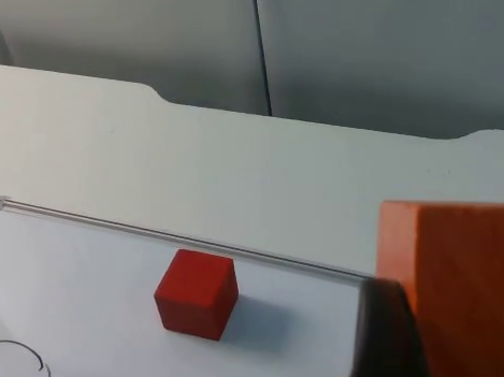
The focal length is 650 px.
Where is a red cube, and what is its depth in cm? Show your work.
Pixel: (196, 294)
Endpoints: (187, 333), (205, 253)
Size in pixels = √((205 − 187)² + (333 − 253)²) = 82 px
Actual size ≈ 6.7 cm
Depth = focal length × actual size / size in pixels = 650 × 6.7 / 82 = 53.1 cm
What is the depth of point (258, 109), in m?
0.86
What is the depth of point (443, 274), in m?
0.10
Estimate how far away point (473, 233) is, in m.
0.10
